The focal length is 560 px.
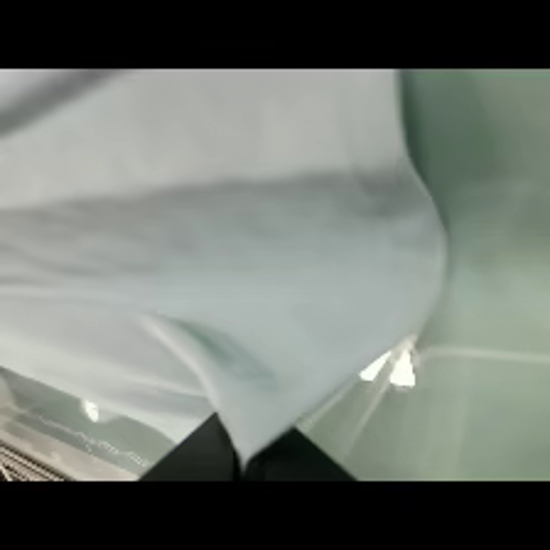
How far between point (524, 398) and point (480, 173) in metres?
0.08

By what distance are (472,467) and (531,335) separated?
0.223 ft

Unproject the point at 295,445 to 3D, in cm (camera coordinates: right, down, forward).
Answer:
(1.5, 3.8, 15.1)

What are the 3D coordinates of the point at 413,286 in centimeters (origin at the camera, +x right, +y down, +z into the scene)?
(5.9, -0.7, 19.1)

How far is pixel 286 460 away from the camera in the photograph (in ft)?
0.47

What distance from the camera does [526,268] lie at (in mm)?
164

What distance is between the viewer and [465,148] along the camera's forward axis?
0.518 ft

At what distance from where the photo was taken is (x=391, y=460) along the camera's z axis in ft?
0.80

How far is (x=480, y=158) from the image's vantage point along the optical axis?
157 mm

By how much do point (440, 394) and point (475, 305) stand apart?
42 millimetres

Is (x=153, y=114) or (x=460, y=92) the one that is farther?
(x=153, y=114)

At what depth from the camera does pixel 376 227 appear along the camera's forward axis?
18.9cm

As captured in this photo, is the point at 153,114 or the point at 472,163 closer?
the point at 472,163

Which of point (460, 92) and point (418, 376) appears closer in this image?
point (460, 92)

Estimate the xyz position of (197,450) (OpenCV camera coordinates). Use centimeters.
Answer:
(-1.1, 3.8, 14.8)

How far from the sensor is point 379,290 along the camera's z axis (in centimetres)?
20.1

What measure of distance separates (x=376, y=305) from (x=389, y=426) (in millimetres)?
58

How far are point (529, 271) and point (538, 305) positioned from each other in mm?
12

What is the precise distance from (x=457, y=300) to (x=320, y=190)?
5.9cm

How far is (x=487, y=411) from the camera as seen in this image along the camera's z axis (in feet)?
0.65

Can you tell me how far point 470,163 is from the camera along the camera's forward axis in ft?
0.52
